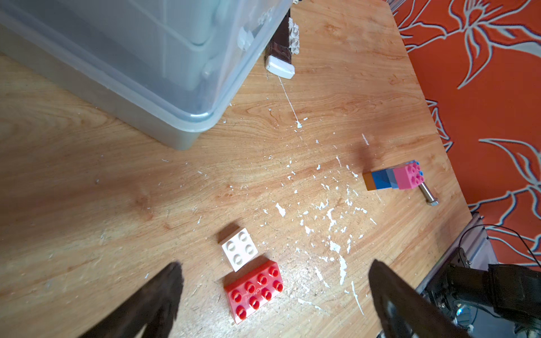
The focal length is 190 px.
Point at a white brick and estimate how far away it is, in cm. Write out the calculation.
Location: (239, 248)
Opposite edges: (232, 236), (247, 262)
Size in pixels = sqrt((247 - 232)^2 + (262 - 236)^2) = 30 px
Physical size: about 3.3 cm
Distance = focal length * physical size / size in pixels = 190 * 3.3 / 30 = 20.9 cm
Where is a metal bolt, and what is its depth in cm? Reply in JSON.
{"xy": [427, 193], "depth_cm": 45.9}
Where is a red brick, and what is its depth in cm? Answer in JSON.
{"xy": [254, 291], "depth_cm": 21.2}
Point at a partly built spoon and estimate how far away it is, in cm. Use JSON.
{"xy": [392, 178], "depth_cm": 30.7}
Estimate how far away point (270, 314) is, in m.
0.234
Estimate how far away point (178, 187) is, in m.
0.219
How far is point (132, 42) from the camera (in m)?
0.118
